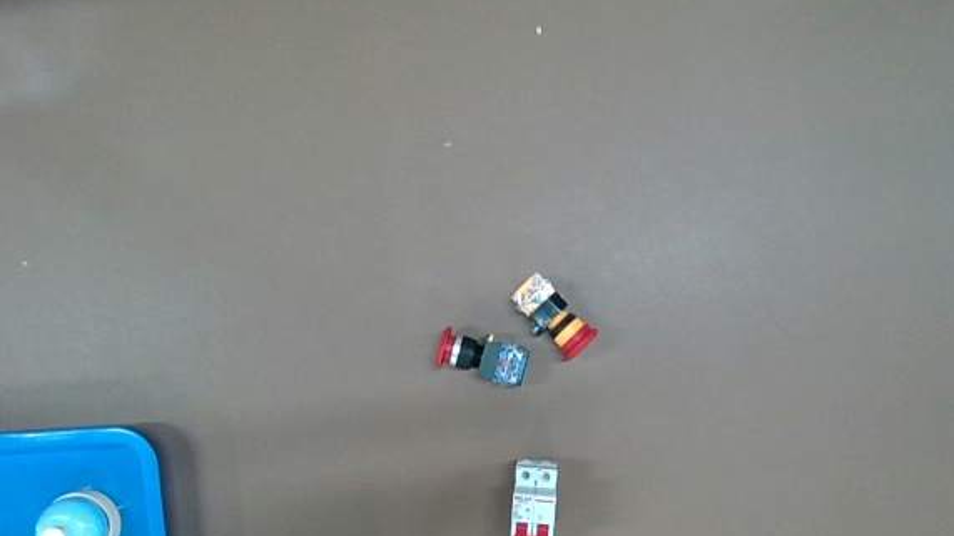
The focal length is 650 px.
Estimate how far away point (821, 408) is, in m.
0.584
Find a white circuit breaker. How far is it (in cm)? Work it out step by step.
Pixel: (537, 475)
Edges: (513, 506), (555, 508)
Size in pixels = sqrt((555 - 513)**2 + (508 - 506)**2) = 42 px
True size ~ 3.4 cm
Depth = focal length * true size / size in pixels = 650 * 3.4 / 42 = 52.6 cm
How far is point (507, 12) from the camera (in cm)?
56.2
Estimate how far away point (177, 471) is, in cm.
60.1
